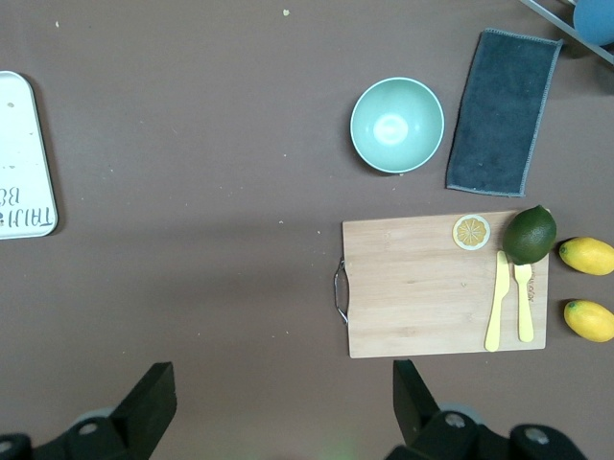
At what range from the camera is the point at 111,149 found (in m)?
0.607

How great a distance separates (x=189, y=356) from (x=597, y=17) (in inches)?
31.50

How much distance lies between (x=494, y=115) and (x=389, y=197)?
0.202 meters

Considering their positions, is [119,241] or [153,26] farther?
[119,241]

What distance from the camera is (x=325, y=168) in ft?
1.960

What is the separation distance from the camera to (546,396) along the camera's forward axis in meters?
0.641

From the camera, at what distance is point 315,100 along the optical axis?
1.905 feet

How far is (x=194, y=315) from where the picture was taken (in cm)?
64.7

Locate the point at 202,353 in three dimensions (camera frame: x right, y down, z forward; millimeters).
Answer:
(-189, 216, 657)

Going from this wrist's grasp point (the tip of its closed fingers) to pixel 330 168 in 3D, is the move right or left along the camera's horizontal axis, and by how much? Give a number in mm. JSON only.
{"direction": "right", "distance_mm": 45}

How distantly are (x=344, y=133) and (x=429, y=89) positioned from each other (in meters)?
0.146

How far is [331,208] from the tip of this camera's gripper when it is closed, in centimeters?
45.6

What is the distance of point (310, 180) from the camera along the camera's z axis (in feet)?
1.973

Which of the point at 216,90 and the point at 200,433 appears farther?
the point at 200,433

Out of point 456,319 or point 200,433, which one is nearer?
point 456,319

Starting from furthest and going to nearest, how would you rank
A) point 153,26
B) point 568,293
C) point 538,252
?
point 568,293 > point 153,26 > point 538,252

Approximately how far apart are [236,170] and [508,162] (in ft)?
1.422

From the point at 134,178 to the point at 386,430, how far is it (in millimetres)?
622

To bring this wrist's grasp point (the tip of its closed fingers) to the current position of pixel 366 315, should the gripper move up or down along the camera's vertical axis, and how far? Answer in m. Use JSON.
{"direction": "down", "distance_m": 0.082}

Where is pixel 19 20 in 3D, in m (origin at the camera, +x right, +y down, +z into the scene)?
(-0.454, -0.332, 0.580)

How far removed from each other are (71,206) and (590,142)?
85.0 centimetres

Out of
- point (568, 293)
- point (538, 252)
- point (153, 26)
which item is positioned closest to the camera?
point (538, 252)

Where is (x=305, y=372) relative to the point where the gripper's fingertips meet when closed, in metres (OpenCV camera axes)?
(0.005, 0.189, 0.491)

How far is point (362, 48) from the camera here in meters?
0.565

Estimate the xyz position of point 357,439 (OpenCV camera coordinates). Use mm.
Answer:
(88, 379, 672)

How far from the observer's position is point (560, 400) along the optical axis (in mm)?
641

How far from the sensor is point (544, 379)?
63.6 centimetres
